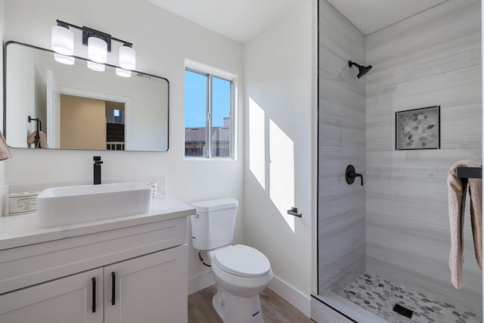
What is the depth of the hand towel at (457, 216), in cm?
67.1
